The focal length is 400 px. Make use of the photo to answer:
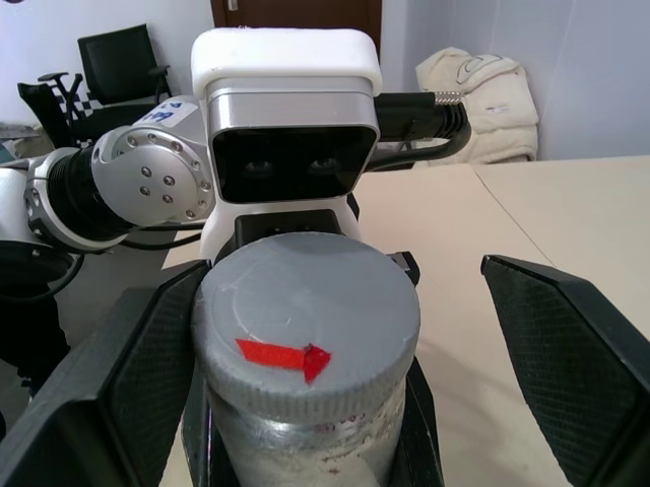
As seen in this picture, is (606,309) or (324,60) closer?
(606,309)

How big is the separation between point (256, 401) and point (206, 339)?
15mm

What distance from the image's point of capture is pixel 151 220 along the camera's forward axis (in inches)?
8.63

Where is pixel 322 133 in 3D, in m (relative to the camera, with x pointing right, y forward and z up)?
(0.002, 0.091, 0.024)

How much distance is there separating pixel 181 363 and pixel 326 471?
3.3cm

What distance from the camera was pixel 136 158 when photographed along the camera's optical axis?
195 mm

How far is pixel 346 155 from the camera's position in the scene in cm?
10.2

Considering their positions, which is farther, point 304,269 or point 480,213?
point 480,213

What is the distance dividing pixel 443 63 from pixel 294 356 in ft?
4.353

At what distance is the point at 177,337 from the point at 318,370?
0.091ft

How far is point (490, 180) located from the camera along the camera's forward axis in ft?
1.808

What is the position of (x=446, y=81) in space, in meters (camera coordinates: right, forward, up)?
(0.380, 1.145, 0.459)

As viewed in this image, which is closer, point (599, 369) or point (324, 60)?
point (599, 369)

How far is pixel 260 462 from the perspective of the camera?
0.074 meters

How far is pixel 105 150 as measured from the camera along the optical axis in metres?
0.201

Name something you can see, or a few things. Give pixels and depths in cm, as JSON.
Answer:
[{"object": "jar", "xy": [305, 446], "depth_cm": 6.8}, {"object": "lid", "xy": [306, 329], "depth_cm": 7.0}]

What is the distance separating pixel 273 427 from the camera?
67 millimetres

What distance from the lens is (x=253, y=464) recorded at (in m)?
0.075
